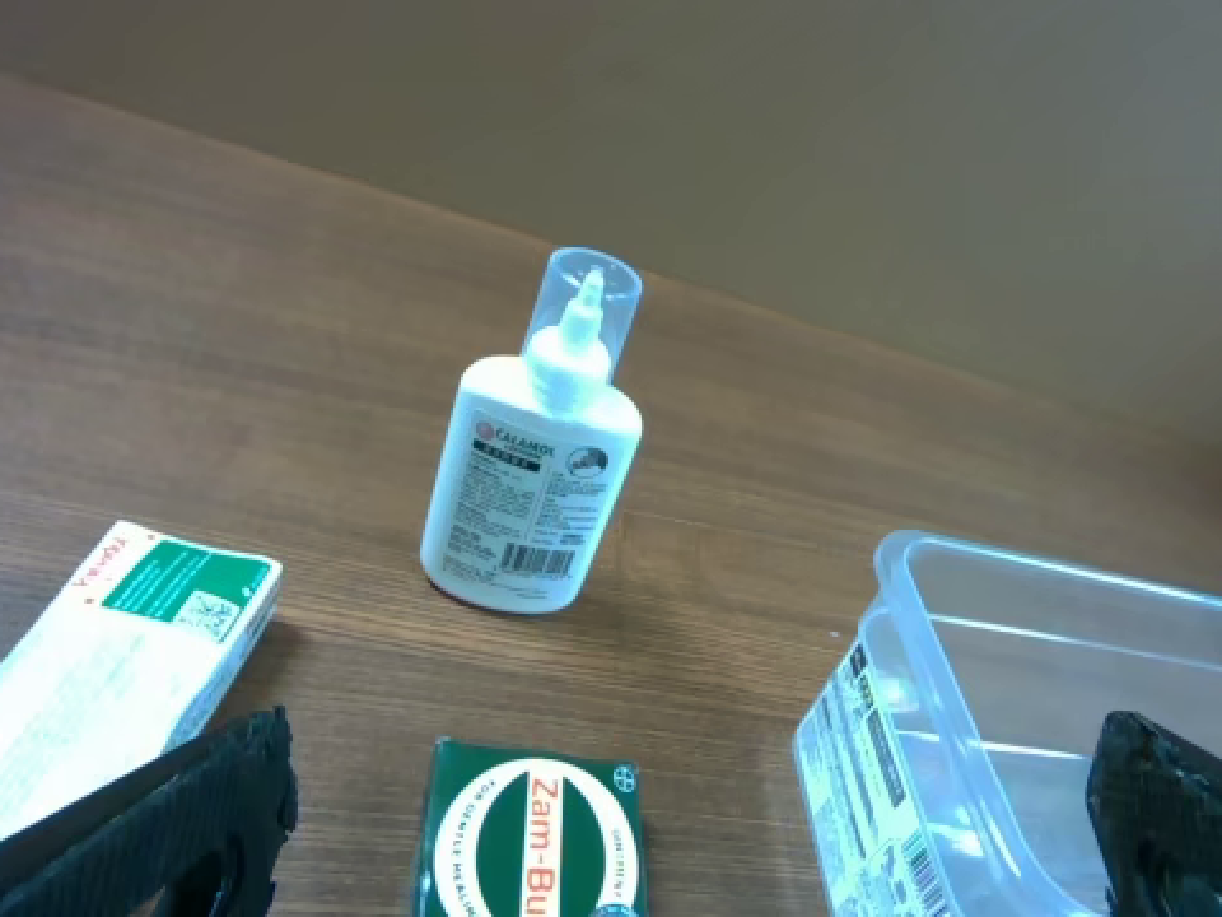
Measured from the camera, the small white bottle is 0.272 metres away.
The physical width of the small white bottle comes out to 0.061 metres.
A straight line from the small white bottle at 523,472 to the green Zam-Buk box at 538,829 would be 0.109 metres long.
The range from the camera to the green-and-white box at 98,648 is 0.219 metres.
